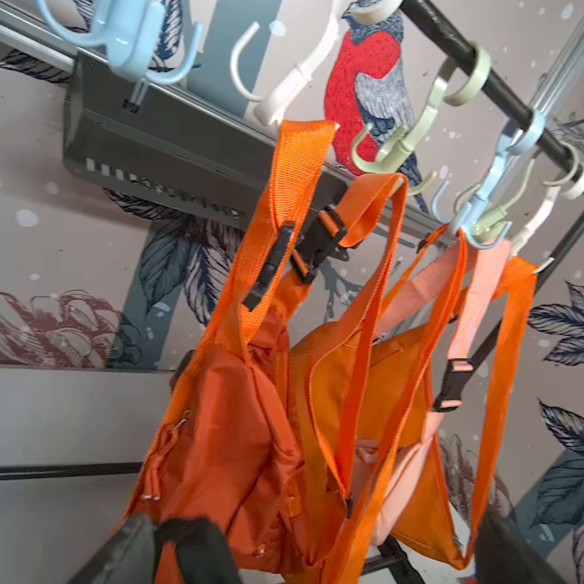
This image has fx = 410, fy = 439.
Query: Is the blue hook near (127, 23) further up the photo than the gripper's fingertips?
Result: yes
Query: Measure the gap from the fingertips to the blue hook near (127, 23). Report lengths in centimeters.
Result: 23.5 centimetres
